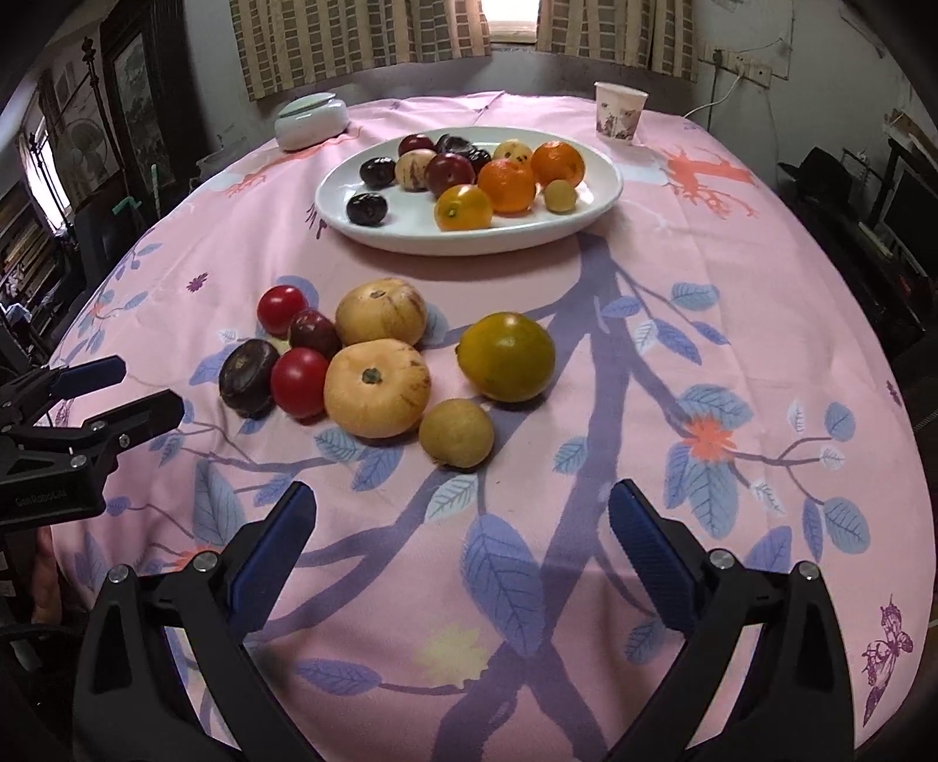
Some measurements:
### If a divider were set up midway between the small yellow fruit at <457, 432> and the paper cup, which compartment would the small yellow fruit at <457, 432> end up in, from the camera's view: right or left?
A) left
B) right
A) left

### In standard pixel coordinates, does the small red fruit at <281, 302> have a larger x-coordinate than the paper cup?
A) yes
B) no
B) no

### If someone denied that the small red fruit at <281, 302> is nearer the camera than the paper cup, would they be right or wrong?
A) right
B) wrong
B) wrong

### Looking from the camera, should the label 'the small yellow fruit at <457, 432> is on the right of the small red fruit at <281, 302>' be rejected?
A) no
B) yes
A) no

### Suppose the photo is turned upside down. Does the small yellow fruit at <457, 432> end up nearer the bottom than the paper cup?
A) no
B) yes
A) no

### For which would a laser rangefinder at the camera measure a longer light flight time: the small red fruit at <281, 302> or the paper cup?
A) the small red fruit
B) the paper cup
B) the paper cup

